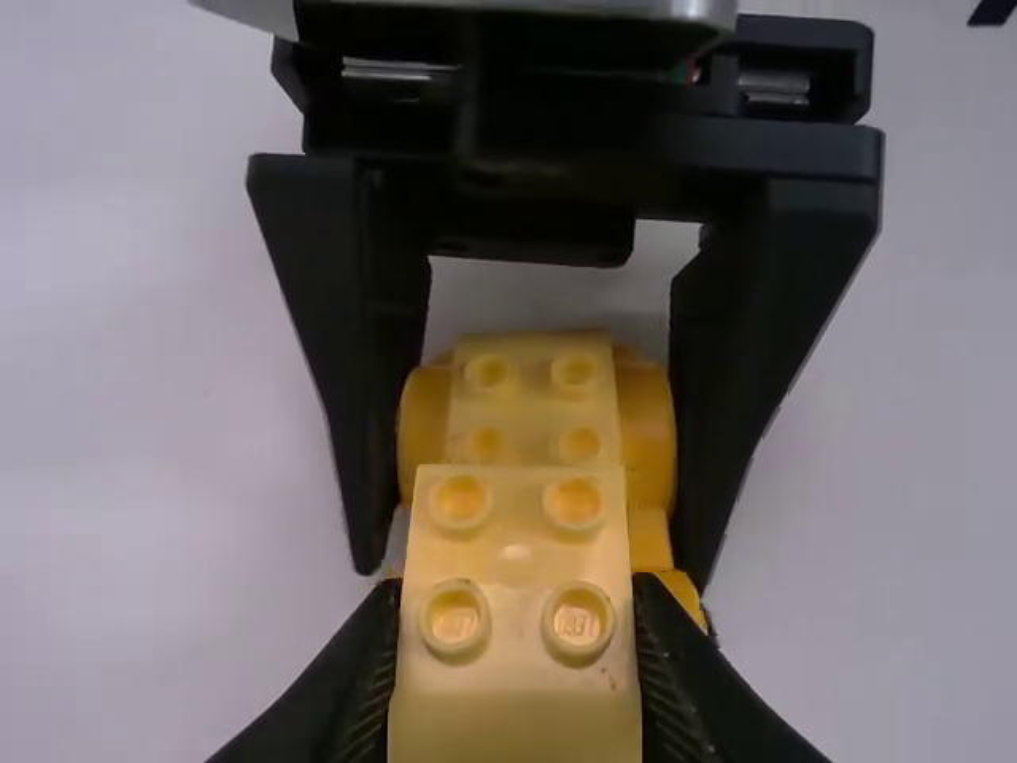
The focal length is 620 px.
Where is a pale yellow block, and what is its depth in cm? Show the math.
Position in the image: (517, 631)
Edges: (401, 614), (631, 614)
Size in the image = 631 - 401 = 230 px
Actual size: about 3.0 cm
Depth = focal length * actual size / size in the image = 620 * 3.0 / 230 = 8.1 cm
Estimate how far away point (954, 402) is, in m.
0.157
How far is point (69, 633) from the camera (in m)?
0.135
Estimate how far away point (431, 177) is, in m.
0.112
